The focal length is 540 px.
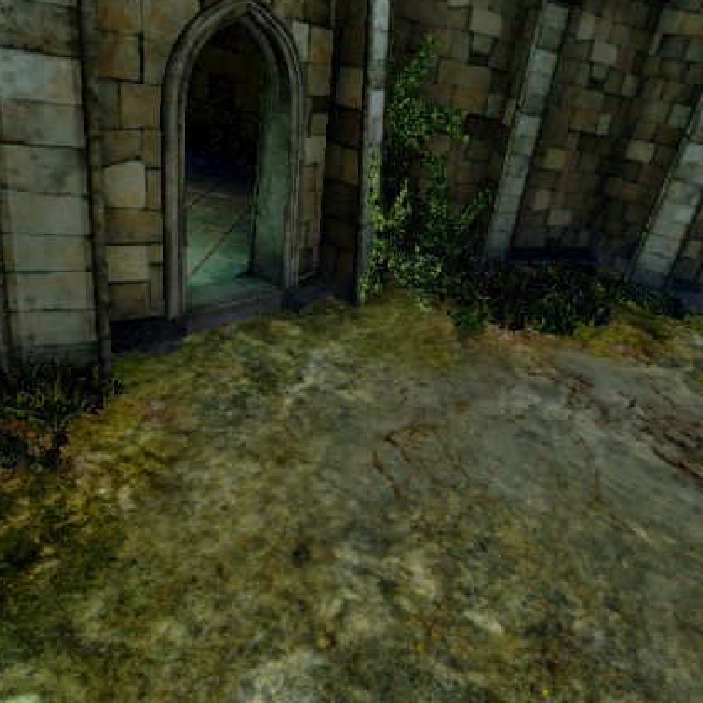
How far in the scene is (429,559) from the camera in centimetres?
472

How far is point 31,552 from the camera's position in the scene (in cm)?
431

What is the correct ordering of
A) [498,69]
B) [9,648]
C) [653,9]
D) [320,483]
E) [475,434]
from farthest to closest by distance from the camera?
[653,9] > [498,69] > [475,434] > [320,483] > [9,648]

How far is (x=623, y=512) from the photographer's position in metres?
5.52

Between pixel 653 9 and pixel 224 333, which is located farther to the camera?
pixel 653 9

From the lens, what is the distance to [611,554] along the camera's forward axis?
5.02 m

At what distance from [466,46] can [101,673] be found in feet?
33.0

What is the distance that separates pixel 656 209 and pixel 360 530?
10135 millimetres

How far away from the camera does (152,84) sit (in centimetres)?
571

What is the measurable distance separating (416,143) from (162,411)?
248 inches

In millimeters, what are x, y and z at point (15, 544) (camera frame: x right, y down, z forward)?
(-2476, 1412, 4349)

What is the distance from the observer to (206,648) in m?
3.87

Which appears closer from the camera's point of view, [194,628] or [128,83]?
[194,628]

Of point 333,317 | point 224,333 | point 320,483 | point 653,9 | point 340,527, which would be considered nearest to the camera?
point 340,527

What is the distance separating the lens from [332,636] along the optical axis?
403 centimetres

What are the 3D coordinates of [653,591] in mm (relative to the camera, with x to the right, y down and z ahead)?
(2688, 2108, 4734)

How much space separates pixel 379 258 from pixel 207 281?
2.75 metres

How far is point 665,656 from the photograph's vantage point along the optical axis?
4186 mm

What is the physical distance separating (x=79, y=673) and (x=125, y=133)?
490cm

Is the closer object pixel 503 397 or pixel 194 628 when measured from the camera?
pixel 194 628

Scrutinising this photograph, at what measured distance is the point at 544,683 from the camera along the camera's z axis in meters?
3.88

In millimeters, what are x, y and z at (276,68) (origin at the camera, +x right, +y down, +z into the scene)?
(-945, -3657, 6759)

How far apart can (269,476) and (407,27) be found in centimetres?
770
